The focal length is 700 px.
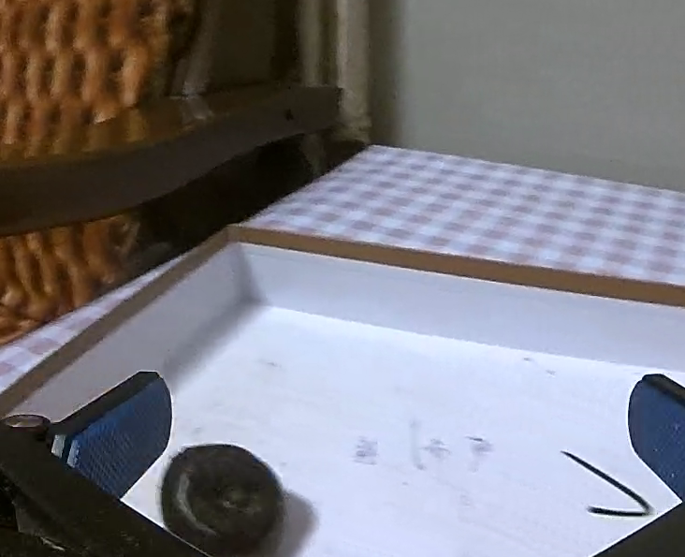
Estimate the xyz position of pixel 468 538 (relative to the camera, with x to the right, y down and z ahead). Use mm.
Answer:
(42, 92, 230)

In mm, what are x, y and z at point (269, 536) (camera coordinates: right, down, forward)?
(-27, 91, 234)

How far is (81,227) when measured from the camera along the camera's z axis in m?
0.631

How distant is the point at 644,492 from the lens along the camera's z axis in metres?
0.240

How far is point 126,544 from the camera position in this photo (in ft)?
0.234

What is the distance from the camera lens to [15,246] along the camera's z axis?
27.79 inches

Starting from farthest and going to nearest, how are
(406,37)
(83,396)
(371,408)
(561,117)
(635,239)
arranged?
(406,37), (561,117), (635,239), (371,408), (83,396)

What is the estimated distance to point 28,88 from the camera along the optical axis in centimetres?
67.2

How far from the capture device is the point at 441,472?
26.2 cm

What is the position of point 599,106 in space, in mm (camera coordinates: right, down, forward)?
(238, -158, 605)

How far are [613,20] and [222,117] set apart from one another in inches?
14.05

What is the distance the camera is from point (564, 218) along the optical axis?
0.509 m

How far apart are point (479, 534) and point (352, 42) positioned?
550mm

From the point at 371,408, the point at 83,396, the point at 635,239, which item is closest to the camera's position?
the point at 83,396

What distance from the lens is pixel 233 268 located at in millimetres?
378

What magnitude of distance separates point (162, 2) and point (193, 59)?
6.1 cm

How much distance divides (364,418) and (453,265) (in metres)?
0.092

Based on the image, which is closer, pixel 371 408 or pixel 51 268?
pixel 371 408

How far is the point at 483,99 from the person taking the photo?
669mm

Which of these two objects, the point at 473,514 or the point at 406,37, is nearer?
the point at 473,514

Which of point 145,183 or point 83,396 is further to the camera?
point 145,183

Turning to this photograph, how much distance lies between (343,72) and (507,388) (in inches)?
18.09

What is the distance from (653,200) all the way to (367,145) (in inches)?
12.08
